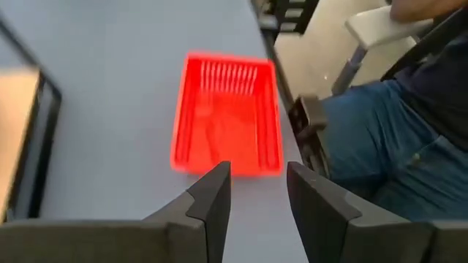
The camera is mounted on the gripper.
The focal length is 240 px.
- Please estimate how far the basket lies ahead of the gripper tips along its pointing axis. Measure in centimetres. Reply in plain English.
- It's 21.3 cm.
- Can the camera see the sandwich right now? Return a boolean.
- false
